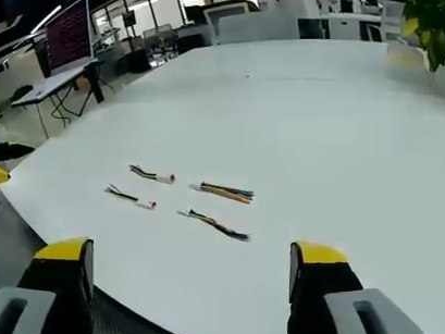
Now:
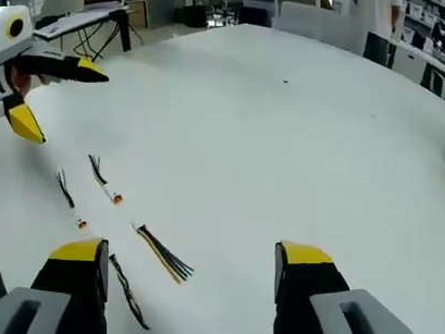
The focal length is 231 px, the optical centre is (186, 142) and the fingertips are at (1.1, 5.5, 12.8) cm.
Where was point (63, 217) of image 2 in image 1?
[131, 208]
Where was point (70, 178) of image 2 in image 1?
[120, 186]
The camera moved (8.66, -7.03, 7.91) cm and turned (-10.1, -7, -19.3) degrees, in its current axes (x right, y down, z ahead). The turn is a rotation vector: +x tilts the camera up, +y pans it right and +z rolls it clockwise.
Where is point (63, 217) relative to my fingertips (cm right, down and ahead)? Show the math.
Same point in image 1: (131, 208)
Lens distortion: too large to triangulate
Depth ≈ 22.4 cm
Right of the camera ≈ -13.9 cm
Down from the camera ≈ 8.4 cm
Offset = (right, down, depth) - fingertips = (-13.9, 8.4, 22.4) - (1.1, 5.5, 12.8) = (-15.0, 2.9, 9.6) cm
Would the fingertips close on that exact spot? no
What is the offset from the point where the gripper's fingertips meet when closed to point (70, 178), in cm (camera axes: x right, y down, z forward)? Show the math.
Same point in image 1: (120, 186)
Lens distortion: too large to triangulate
Depth ≈ 27.0 cm
Right of the camera ≈ -15.1 cm
Down from the camera ≈ 4.7 cm
Offset = (right, down, depth) - fingertips = (-15.1, 4.7, 27.0) - (1.1, 5.5, 12.8) = (-16.2, -0.8, 14.2) cm
Would the fingertips close on that exact spot? no
